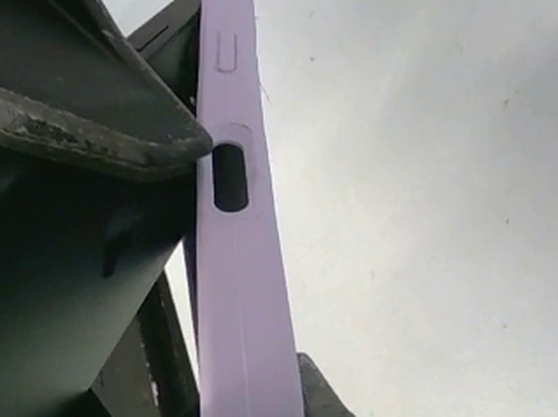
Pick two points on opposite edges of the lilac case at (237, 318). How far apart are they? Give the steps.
Actual span: about 1.2 cm
Edges: (196, 322), (290, 315)
Span in the image = sqrt((290 - 196)^2 + (322 - 315)^2) = 94 px
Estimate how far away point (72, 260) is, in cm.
11.9
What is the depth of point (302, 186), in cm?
33.6
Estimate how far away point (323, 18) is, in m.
0.33
